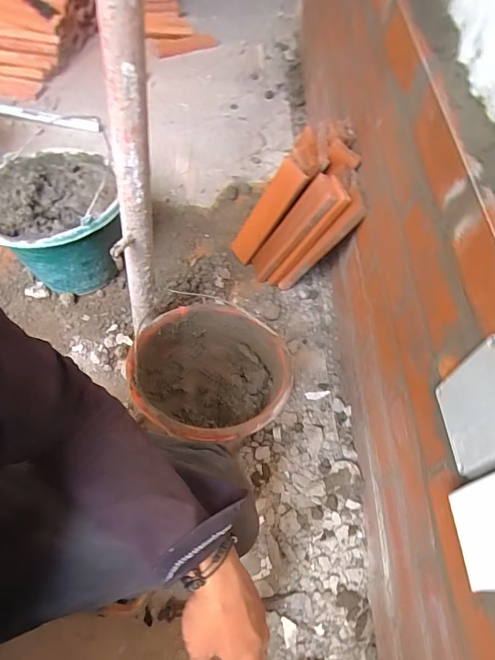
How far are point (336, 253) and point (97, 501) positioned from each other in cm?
75.2

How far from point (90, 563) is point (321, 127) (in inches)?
35.03

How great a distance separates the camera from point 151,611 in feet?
1.613

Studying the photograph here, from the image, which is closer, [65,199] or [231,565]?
[231,565]

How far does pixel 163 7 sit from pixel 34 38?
1.770 ft

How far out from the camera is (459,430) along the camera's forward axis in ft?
1.293

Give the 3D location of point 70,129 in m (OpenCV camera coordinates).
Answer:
(-0.488, -0.520, 1.196)

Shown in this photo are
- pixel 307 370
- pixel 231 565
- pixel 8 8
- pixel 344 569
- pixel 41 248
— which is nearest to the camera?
pixel 231 565

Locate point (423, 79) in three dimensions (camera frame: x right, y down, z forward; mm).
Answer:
(247, -338, 665)

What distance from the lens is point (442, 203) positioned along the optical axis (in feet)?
1.730

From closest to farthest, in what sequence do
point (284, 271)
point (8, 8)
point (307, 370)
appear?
point (307, 370), point (284, 271), point (8, 8)

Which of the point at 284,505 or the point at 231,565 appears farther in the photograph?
the point at 284,505

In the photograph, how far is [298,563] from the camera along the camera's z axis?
0.549 metres

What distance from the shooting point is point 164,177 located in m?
1.109

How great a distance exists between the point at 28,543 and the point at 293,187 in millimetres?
740

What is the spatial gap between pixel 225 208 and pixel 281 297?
0.310 metres

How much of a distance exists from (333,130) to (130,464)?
0.787 meters

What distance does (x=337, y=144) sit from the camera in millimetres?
818

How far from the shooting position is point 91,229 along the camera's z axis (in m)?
0.704

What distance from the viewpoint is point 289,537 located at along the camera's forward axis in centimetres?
57.1

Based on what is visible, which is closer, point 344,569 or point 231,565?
point 231,565

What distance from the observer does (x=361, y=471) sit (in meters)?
0.633

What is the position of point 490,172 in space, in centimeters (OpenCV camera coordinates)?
(25.7, -15.6, 48.0)
